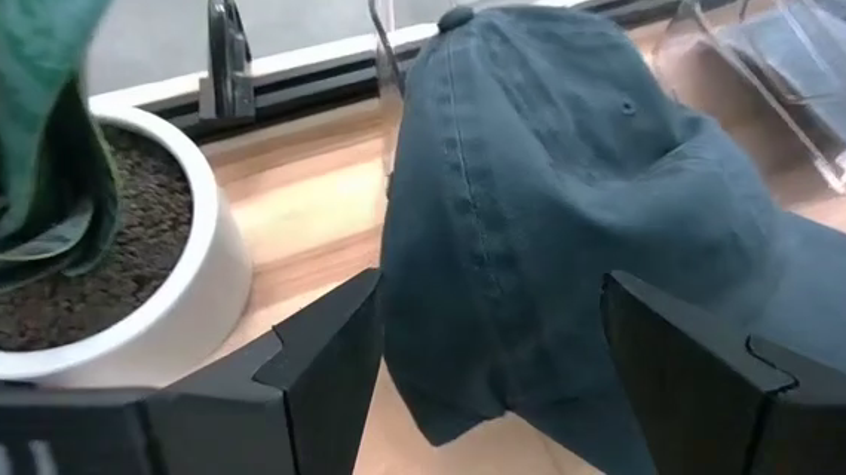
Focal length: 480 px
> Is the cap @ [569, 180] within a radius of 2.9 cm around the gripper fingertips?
No
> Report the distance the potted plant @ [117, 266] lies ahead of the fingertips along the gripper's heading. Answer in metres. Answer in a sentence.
Along the tool axis, the potted plant @ [117, 266] sits beyond the tool tip by 0.05 m.
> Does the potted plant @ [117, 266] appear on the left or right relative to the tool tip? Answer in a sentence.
To bring the tool in line with the potted plant @ [117, 266], nudge it left.
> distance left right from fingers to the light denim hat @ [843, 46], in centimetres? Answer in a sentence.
Taken left-right from the claw, the light denim hat @ [843, 46] is located 22 cm to the right.
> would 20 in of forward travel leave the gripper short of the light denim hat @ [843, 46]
No
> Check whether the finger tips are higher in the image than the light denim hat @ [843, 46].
No.
